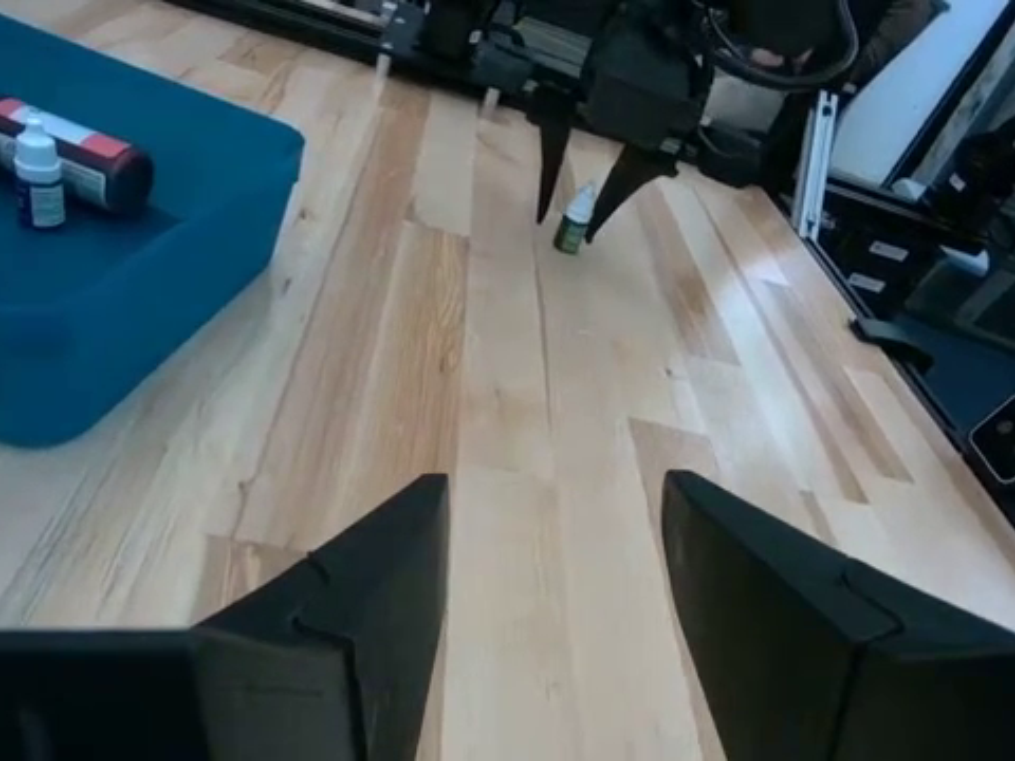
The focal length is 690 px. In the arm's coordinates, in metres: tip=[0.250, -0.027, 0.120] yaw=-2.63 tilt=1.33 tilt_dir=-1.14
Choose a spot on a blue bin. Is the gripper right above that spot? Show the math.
Blue bin: pixel (9, 341)
Where the gripper would land: below the image
Error right in the image ≈ -0.137 m
Error up in the image ≈ 0.087 m
Image right, in the arm's axes = (cos(yaw), sin(yaw)) = (cos(-2.63), sin(-2.63)) = (-0.872, -0.490)
Image up, in the arm's axes = (-sin(yaw), cos(yaw)) = (0.490, -0.872)
Move = error right · image right + error up · image up = -0.137 · (-0.872, -0.490) + 0.087 · (0.490, -0.872) = (0.162, -0.009) m
New position = tip + move = (0.250, -0.027) + (0.162, -0.009) = (0.412, -0.036) m
Distance to move = √(0.162² + (-0.009)²) = 0.162 m
Lined up (within 0.02 m)? 0.162 ≥ 0.02, so no
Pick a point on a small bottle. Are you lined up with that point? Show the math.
Small bottle: pixel (576, 218)
Where the gripper would land: below the image
Error right in the image ≈ 0.066 m
Error up in the image ≈ 0.365 m
Image right, in the arm's axes = (cos(yaw), sin(yaw)) = (cos(-2.63), sin(-2.63)) = (-0.872, -0.490)
Image up, in the arm's axes = (-sin(yaw), cos(yaw)) = (0.490, -0.872)
Move = error right · image right + error up · image up = 0.066 · (-0.872, -0.490) + 0.365 · (0.490, -0.872) = (0.121, -0.351) m
New position = tip + move = (0.250, -0.027) + (0.121, -0.351) = (0.371, -0.378) m
Distance to move = √(0.121² + (-0.351)²) = 0.371 m
Lined up (within 0.02 m)? 0.371 ≥ 0.02, so no
